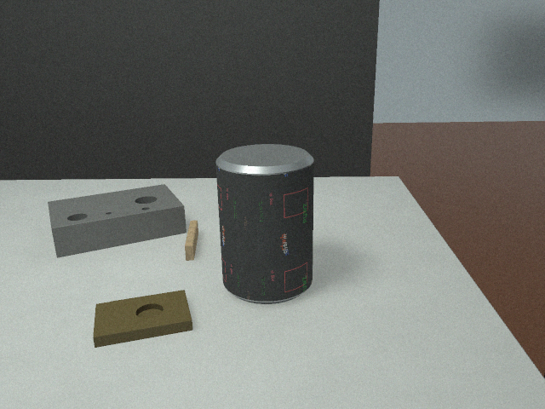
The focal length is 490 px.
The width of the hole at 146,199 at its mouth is 0.9 inches.
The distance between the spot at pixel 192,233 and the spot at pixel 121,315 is 5.2 inches.
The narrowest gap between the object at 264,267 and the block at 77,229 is 3.9 inches.
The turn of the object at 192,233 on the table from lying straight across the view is 86°.
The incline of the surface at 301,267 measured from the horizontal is 90°.
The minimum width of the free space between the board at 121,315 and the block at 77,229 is 4.5 inches.
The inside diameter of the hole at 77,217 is 0.7 inches.
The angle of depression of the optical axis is 20°.
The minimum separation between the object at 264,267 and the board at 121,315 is 1.3 inches.
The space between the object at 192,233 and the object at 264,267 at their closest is 1.7 inches.
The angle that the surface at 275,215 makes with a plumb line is 0°.
